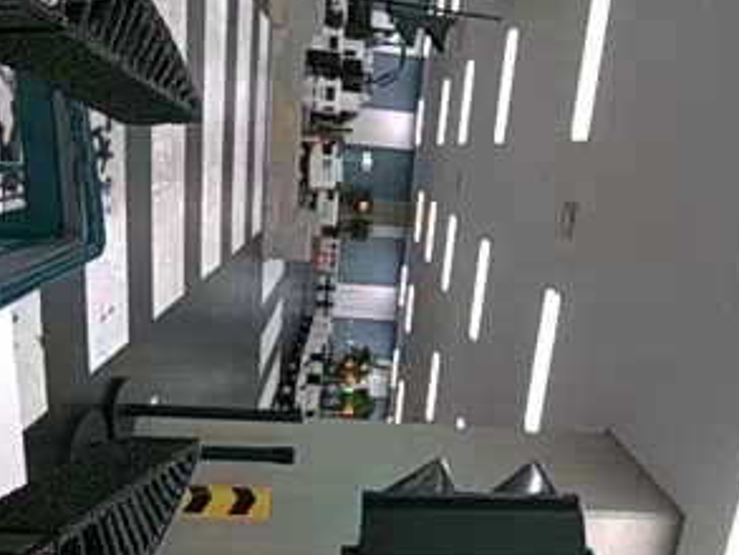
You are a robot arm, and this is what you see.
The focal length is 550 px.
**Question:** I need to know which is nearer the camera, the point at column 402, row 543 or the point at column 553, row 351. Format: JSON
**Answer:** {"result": "point at column 402, row 543"}

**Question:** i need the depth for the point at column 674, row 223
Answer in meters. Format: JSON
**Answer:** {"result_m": 2.71}

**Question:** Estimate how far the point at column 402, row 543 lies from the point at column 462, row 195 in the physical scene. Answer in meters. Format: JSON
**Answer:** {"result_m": 6.82}

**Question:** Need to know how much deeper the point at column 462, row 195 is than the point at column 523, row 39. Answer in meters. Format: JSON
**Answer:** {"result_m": 2.41}

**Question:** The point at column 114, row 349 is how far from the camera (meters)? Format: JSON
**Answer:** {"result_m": 2.64}

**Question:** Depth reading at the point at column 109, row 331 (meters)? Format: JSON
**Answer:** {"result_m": 2.58}

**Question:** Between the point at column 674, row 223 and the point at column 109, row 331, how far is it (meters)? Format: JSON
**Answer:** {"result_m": 2.81}

